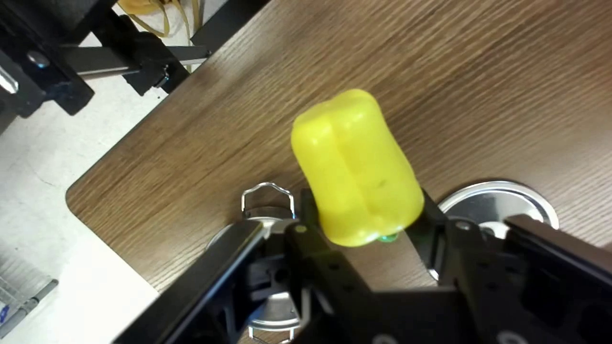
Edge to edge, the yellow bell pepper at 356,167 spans 0.044 meters.
